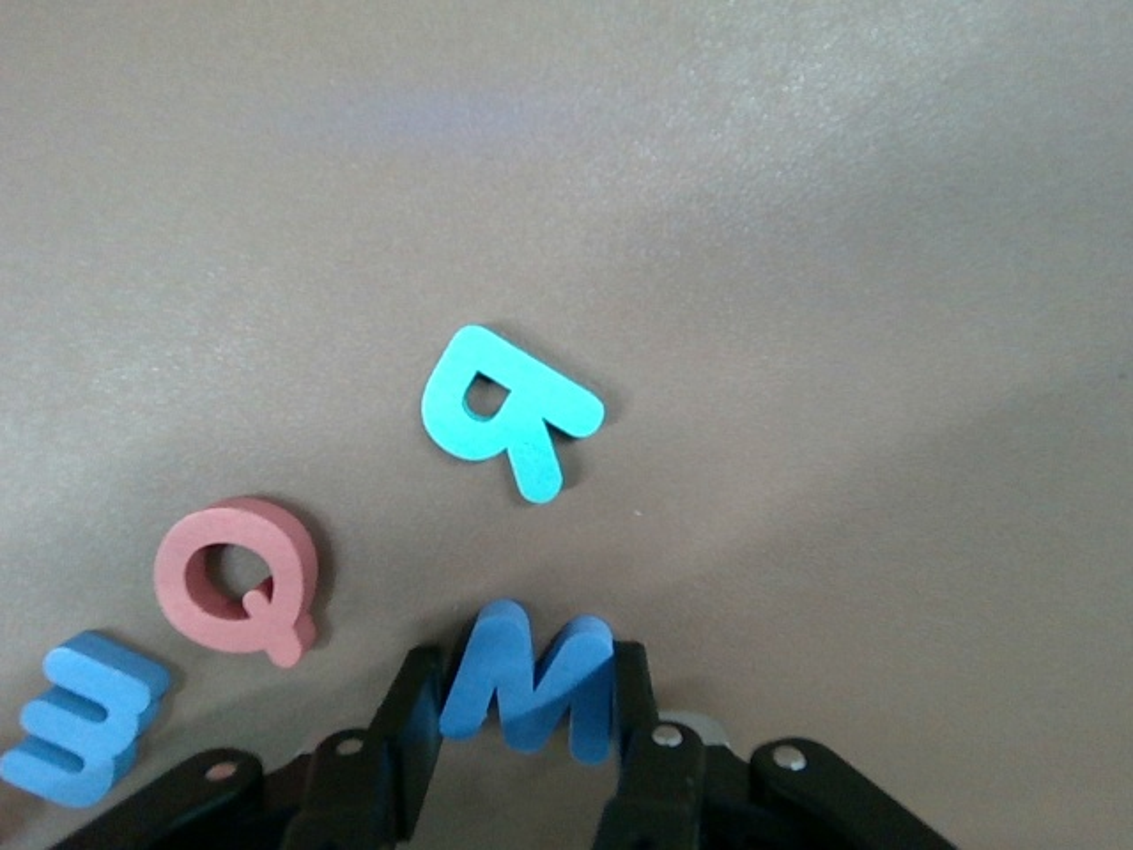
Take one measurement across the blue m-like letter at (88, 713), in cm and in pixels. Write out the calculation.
True span: about 3.8 cm
Edges: (49, 799), (121, 643)
Apparent span = sqrt((121 - 49)^2 + (799 - 643)^2) = 172 px
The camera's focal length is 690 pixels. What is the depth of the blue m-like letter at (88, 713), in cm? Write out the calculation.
Depth = focal length * true span / apparent span = 690 * 3.8 / 172 = 15.2 cm
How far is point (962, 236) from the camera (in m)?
0.139
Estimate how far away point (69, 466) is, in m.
0.147
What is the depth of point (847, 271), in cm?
14.0
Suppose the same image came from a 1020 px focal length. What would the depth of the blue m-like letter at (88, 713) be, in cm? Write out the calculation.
Depth = focal length * true span / apparent span = 1020 * 3.8 / 172 = 22.5 cm
